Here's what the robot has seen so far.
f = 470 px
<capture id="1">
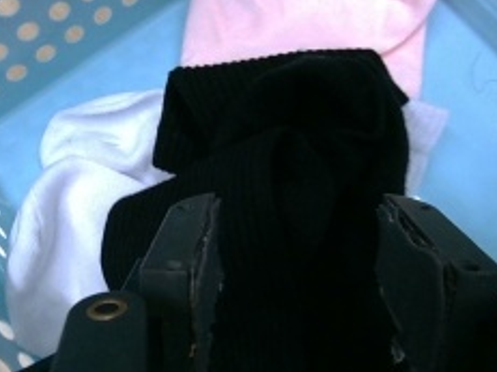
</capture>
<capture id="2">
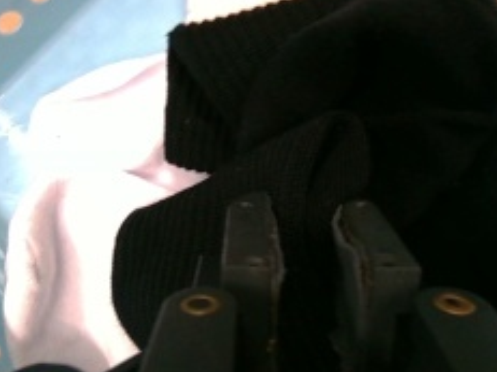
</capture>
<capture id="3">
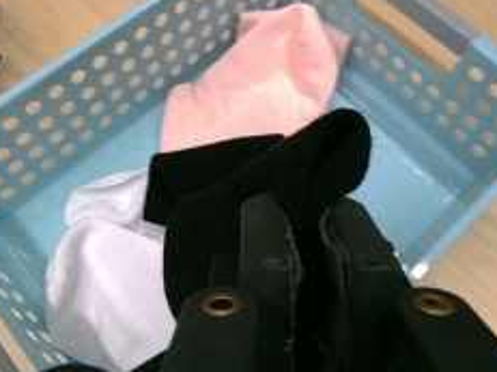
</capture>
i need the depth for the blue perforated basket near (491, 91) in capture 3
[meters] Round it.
0.26 m.

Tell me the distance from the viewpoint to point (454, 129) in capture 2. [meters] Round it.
0.09 m.

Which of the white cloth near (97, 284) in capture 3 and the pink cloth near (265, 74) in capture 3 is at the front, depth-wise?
The white cloth.

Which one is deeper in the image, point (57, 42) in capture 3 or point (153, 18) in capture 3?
Point (57, 42) in capture 3.

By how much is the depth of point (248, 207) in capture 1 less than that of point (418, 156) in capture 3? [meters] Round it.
0.18 m.

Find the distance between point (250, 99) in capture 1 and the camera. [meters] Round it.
0.16 m.

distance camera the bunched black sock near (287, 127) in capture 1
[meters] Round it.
0.15 m.

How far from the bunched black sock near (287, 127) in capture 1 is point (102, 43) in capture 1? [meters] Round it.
0.12 m.

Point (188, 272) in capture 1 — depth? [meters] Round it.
0.07 m.

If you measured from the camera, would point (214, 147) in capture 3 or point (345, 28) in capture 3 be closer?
Point (214, 147) in capture 3.

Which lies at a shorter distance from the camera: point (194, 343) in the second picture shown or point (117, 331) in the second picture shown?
Point (194, 343) in the second picture shown.

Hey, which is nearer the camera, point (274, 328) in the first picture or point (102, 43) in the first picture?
Point (274, 328) in the first picture.

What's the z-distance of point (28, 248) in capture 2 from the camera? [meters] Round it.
0.15 m.

